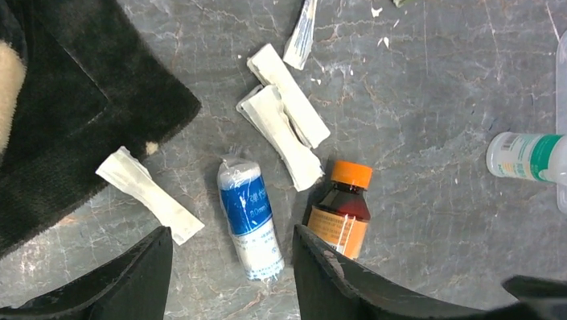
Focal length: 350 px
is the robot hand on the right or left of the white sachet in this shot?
right
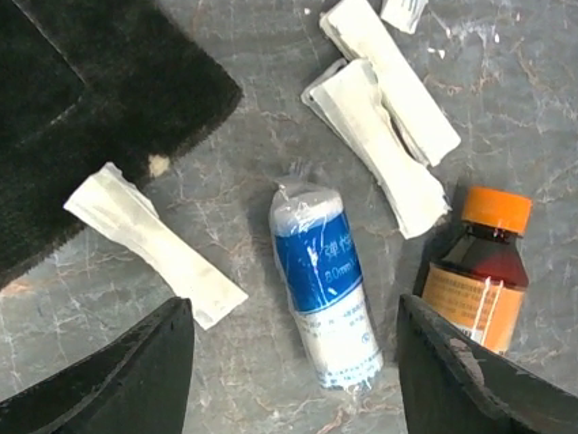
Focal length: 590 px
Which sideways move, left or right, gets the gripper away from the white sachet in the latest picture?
right
